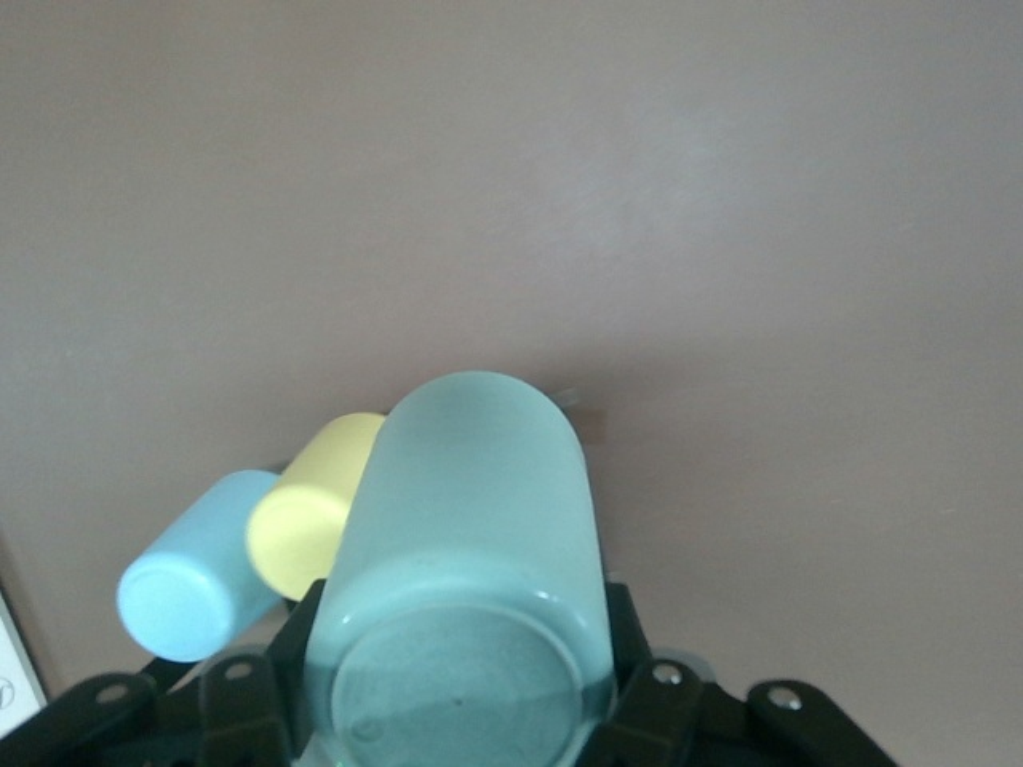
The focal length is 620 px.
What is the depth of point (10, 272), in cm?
43.1
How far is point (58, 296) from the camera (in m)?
0.430
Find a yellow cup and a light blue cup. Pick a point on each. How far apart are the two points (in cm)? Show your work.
Yellow cup: at (296, 526), depth ≈ 26.1 cm
Light blue cup: at (459, 654), depth ≈ 10.5 cm
Offset across the image ≈ 8.4 cm
Depth offset = 26.1 − 10.5 = 15.6 cm
Straight-line distance = √(offset across the image² + depth offset²) = √(8.4² + 15.6²) = 17.7 cm
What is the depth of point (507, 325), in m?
0.402
